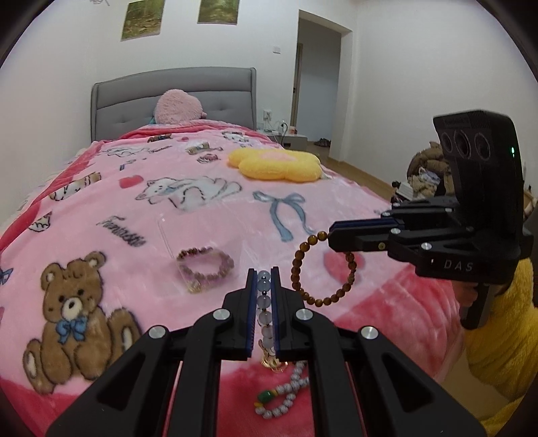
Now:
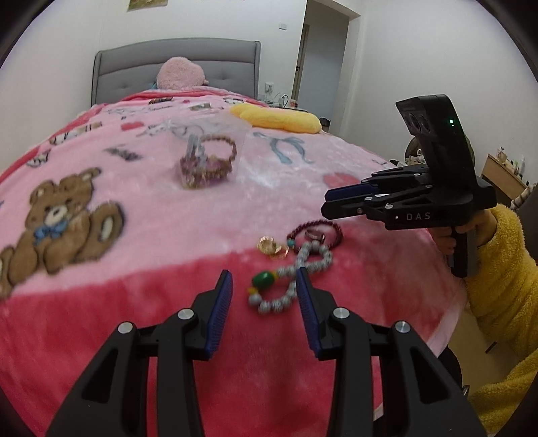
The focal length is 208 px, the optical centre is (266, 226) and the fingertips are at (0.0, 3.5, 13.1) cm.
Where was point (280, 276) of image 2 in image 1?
[279, 393]
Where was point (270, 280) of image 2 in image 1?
[271, 397]
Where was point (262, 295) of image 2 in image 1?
[265, 407]
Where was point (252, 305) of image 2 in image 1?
[258, 414]
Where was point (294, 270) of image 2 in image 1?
[289, 387]
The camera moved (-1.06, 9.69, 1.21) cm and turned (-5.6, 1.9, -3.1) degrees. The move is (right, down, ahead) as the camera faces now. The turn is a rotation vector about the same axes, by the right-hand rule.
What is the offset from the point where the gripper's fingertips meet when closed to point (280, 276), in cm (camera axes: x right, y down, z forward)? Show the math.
In image 1: (279, 393)
Lens distortion: too large to triangulate
Depth: about 13.8 cm
Right of the camera = (x - centre x) * depth / focal length = (280 - 266) * 13.8 / 208 = 0.9 cm
Down from the camera = (y - centre y) * depth / focal length = (276 - 226) * 13.8 / 208 = 3.3 cm
From the fingertips = (right, down, depth) - fingertips = (0.9, 3.3, 13.8) - (0.0, 3.5, 13.1) = (0.9, -0.2, 0.7) cm
Is that point where the fingertips would close? maybe
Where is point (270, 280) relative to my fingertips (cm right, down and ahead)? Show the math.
In image 1: (271, 397)
Lens distortion: too large to triangulate
Depth: about 13.4 cm
Right of the camera = (x - centre x) * depth / focal length = (270 - 266) * 13.4 / 208 = 0.3 cm
Down from the camera = (y - centre y) * depth / focal length = (280 - 226) * 13.4 / 208 = 3.5 cm
From the fingertips = (right, down, depth) - fingertips = (0.3, 3.5, 13.4) - (0.0, 3.5, 13.1) = (0.3, 0.0, 0.3) cm
Is that point where the fingertips would close? yes
